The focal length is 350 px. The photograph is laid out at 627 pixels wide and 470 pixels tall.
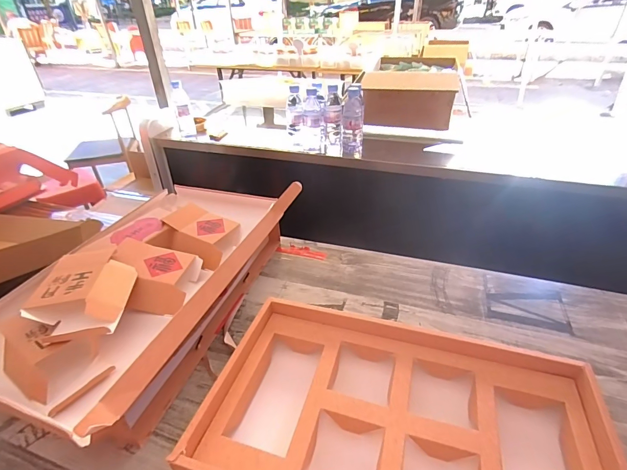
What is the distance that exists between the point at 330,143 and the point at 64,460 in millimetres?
992

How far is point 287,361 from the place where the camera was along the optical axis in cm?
56.4

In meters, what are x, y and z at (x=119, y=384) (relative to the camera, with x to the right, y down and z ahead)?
(-0.229, 0.176, 0.414)

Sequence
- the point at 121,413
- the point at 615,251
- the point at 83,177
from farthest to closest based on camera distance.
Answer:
the point at 83,177 > the point at 615,251 > the point at 121,413

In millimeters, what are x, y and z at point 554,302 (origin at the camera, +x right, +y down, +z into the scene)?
(455, 127, 665)

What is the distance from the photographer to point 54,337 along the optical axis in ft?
1.53

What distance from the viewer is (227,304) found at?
0.68 m

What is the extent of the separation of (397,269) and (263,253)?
0.30 meters

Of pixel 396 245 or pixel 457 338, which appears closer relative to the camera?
pixel 457 338

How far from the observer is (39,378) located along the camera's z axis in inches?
16.96

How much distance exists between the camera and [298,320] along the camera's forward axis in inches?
23.52

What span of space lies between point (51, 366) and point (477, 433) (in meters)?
0.54

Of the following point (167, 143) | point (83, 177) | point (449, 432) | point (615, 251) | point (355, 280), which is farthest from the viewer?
point (83, 177)

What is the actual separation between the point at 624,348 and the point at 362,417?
0.47 meters

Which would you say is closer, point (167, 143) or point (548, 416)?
point (548, 416)

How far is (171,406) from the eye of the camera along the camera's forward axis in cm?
51.1

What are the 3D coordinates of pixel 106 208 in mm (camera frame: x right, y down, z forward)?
(-999, -129, 1692)

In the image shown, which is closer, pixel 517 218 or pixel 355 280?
pixel 355 280

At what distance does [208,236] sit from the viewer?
67.5cm

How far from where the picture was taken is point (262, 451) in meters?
0.43

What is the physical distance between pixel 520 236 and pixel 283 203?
80.9cm

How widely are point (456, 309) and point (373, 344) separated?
0.20 metres

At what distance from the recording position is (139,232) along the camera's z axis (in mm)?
680
